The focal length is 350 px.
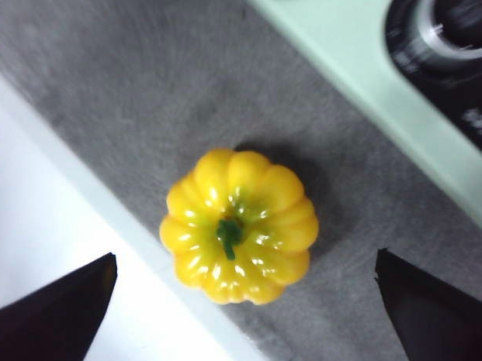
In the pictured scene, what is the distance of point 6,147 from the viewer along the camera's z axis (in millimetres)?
251

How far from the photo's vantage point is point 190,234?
0.174m

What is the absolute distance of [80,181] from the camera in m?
0.242

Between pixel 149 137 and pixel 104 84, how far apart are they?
4.6cm

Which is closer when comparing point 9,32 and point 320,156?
point 320,156

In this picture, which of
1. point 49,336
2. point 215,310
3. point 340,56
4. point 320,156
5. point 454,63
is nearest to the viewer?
point 49,336

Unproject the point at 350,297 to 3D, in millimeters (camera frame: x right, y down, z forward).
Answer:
(66, 71, 211)

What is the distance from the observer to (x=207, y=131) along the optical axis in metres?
0.219

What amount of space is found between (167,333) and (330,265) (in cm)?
11.9

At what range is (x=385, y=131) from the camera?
6.33 inches

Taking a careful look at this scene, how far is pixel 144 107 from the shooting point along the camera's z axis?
227 mm

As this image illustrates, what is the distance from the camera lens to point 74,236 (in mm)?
246

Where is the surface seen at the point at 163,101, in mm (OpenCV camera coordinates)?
(-49, -51, 224)

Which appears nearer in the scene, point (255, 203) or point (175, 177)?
point (255, 203)

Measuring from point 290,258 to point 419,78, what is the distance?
0.096 metres

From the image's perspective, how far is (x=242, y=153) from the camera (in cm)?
17.9

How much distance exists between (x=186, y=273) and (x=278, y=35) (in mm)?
144

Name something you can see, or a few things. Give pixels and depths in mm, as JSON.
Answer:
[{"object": "tabletop", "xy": [108, 80], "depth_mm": 230}, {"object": "pumpkin", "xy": [238, 224], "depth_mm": 169}]
